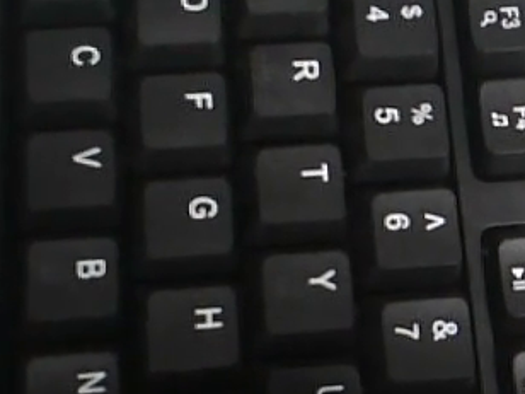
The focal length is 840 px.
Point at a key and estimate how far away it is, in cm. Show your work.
Pixel: (294, 84)
Opposite edges: (291, 45), (291, 139)
Span in the image = 139 - 45 = 94 px
Real span ~ 1.7 cm
Distance from the camera = focal length * real span / span in the image = 840 * 1.7 / 94 = 15.2 cm
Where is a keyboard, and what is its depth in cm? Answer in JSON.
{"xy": [169, 178], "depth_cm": 14.4}
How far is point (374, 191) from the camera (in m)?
0.14
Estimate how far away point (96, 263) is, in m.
0.14
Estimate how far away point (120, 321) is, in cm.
13.7
